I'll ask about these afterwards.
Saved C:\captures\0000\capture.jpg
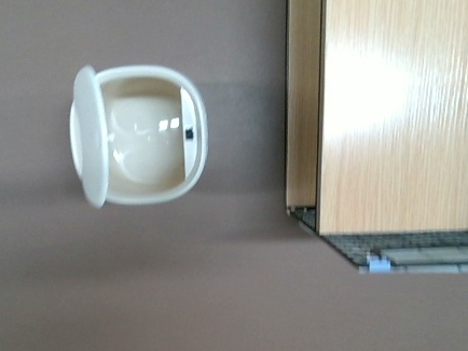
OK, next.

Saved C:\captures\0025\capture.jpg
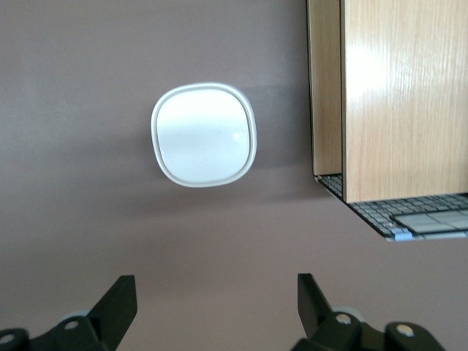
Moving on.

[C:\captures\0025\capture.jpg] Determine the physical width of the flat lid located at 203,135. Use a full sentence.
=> To fit around the flat lid located at 203,135, the fingers should spread 5.2 in.
